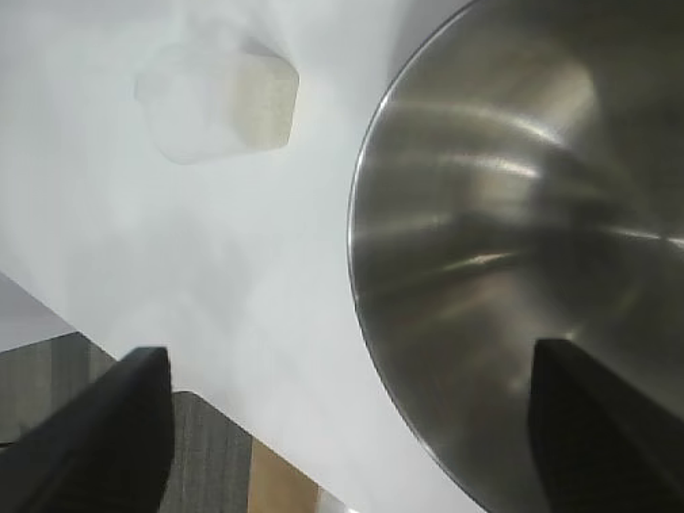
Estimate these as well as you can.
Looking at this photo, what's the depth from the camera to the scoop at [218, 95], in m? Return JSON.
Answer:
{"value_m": 0.357}
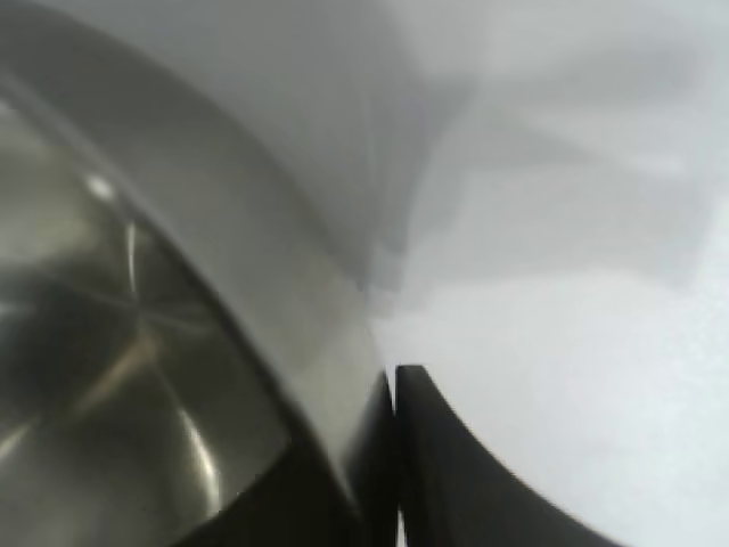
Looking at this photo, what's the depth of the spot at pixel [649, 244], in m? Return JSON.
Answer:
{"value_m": 0.170}
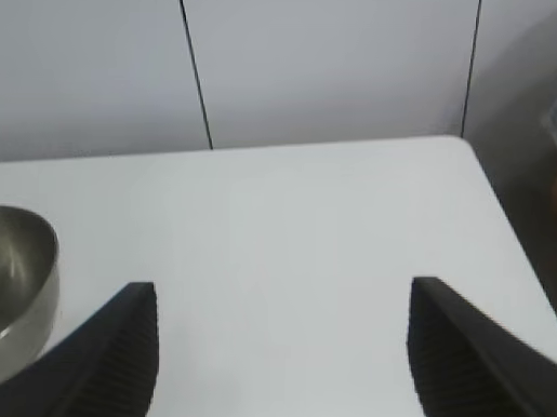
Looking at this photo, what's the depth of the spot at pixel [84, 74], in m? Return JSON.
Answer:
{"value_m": 0.609}
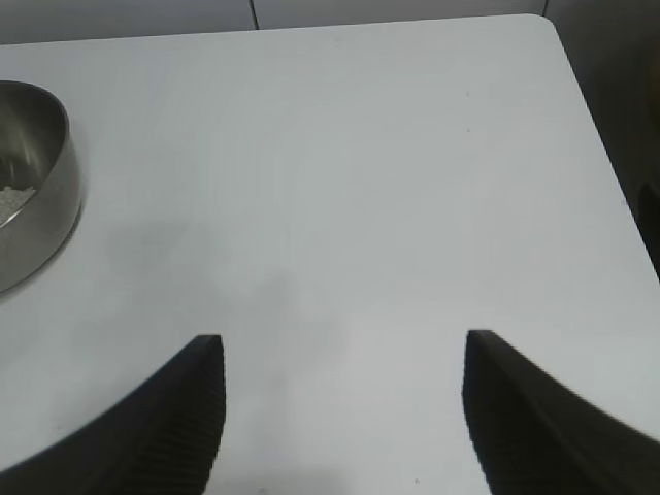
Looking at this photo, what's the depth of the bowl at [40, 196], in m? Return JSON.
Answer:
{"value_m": 0.377}
